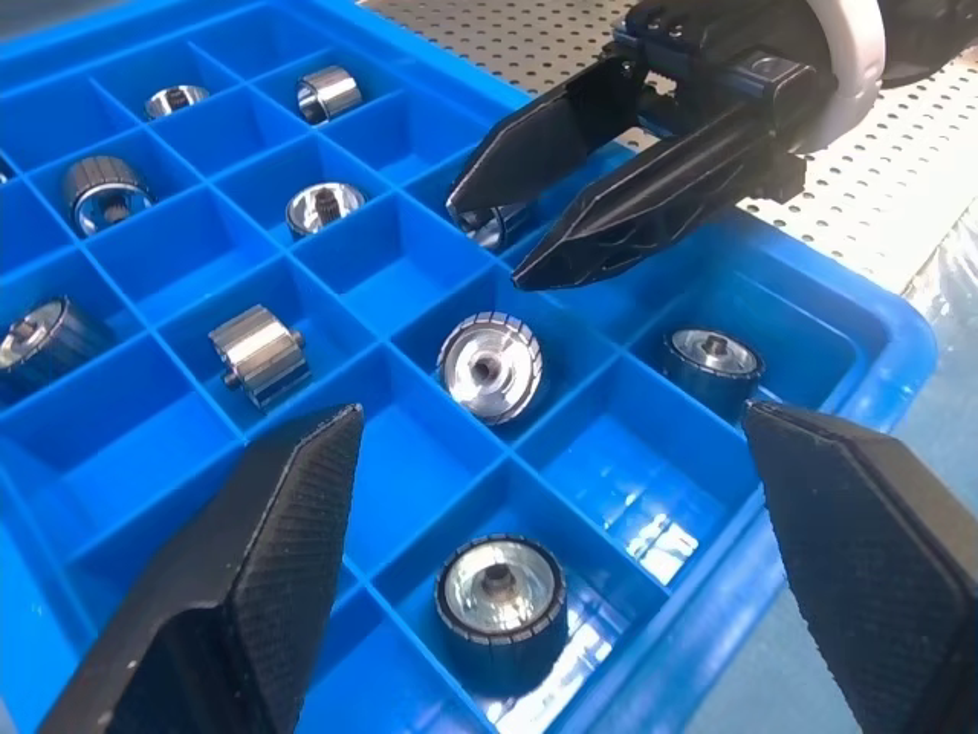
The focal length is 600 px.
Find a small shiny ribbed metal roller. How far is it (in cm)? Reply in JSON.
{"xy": [260, 350], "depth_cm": 19.7}
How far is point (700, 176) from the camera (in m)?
0.150
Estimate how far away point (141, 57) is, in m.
0.281
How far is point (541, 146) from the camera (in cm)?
19.1
